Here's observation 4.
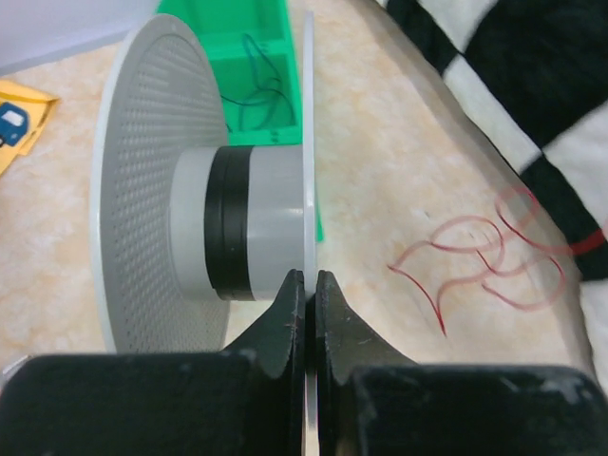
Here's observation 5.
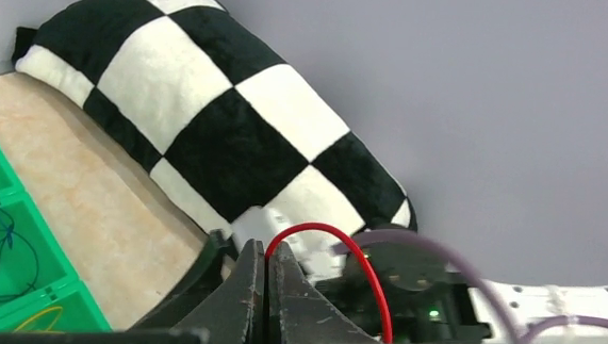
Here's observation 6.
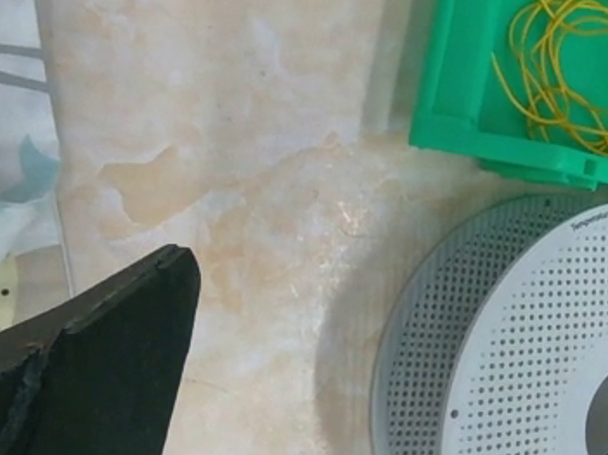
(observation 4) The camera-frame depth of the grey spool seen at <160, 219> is 16.5 cm.
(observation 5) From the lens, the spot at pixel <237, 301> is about 8.9 cm away.
